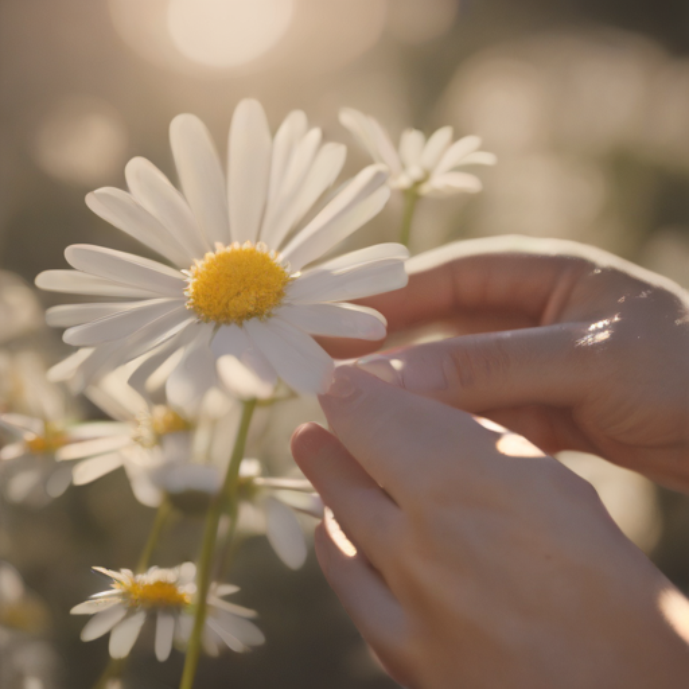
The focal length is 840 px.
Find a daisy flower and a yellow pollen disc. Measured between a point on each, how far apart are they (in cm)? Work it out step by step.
Daisy flower: pixel (230, 259), depth ≈ 20.1 cm
Yellow pollen disc: pixel (236, 284), depth ≈ 19.3 cm
Offset in the image plane ≈ 0.7 cm
Depth offset = 20.1 - 19.3 = 0.8 cm
Total distance = √(offset in the image plane² + depth offset²) = √(0.7² + 0.8²) = 1.1 cm
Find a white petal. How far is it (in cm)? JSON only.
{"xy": [248, 170], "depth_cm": 19.3}
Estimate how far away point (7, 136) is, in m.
0.254
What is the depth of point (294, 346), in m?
0.173
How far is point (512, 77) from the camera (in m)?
0.300
